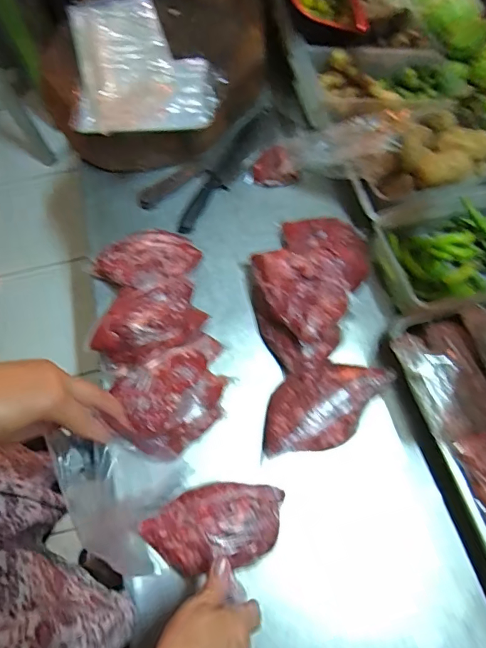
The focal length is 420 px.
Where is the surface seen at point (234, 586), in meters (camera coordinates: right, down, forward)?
(-0.013, 0.295, 0.528)

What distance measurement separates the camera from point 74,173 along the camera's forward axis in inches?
55.66

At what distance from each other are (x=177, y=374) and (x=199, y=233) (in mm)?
272

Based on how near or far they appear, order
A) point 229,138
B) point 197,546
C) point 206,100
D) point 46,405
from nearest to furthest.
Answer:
point 46,405 → point 197,546 → point 206,100 → point 229,138

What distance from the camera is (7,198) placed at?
1.444m

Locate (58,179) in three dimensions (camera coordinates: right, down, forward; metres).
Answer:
(-0.671, -0.527, 1.430)

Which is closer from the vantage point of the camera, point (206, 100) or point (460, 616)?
point (460, 616)

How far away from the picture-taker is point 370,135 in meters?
0.604

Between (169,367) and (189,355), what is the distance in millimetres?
30

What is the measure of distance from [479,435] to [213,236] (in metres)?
0.458

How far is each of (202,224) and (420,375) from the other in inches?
15.48

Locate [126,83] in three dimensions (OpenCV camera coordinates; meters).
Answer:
(-0.193, -0.398, 0.640)

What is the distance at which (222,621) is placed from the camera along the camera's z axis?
0.390 meters

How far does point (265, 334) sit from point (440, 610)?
367 mm

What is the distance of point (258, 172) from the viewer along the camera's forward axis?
71.9 cm

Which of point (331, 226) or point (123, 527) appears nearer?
point (123, 527)

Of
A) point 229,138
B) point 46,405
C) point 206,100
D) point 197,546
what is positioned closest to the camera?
point 46,405

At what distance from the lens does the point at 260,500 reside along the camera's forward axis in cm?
51.9

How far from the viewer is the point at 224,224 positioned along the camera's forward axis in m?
0.697

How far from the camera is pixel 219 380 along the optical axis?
581 mm

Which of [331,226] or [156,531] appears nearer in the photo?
[156,531]

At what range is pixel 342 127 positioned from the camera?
624mm

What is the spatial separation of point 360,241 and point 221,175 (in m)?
0.270
